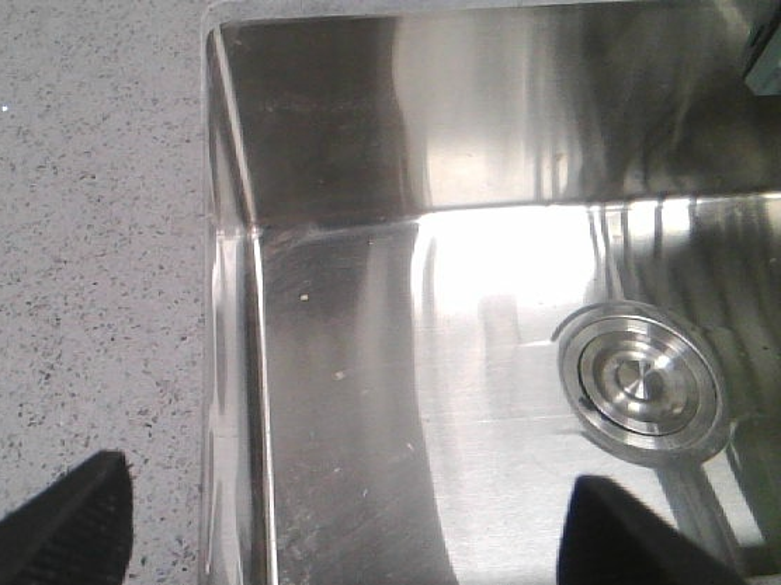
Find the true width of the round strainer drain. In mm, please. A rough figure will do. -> 116 mm
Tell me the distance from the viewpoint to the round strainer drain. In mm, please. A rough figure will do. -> 506 mm
